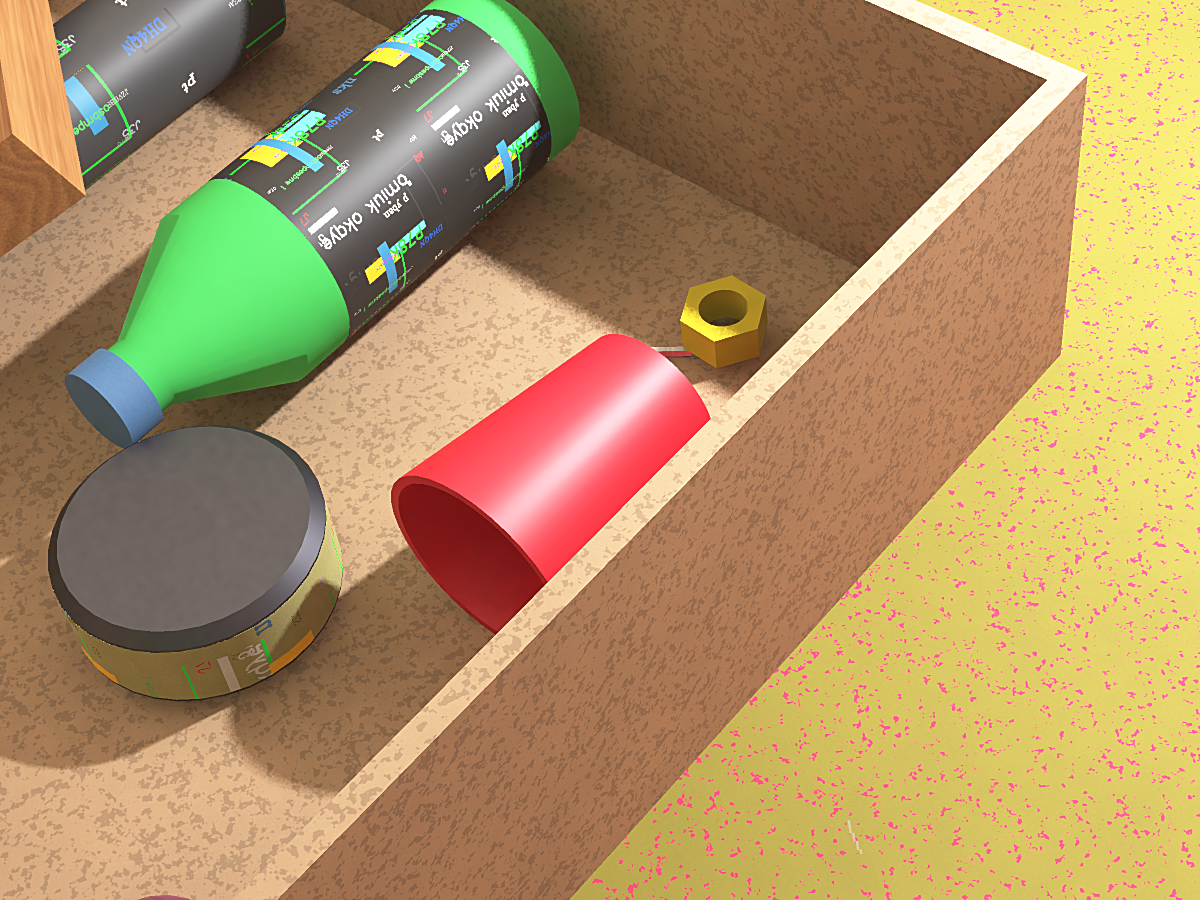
**Question:** Does the nut seen at column 724, row 305 or the cup seen at column 544, row 474 sit farther from the camera?
[A] the cup
[B] the nut
**Answer:** [B]

**Question:** Does the bottle seen at column 333, row 213 or the surface at column 307, row 861 sit farther from the camera?
[A] the surface at column 307, row 861
[B] the bottle seen at column 333, row 213
**Answer:** [B]

**Question:** Say the depth of the can seen at column 196, row 562.
[A] 20.7 centimetres
[B] 11.7 centimetres
[C] 36.4 centimetres
[D] 64.1 centimetres
**Answer:** [D]

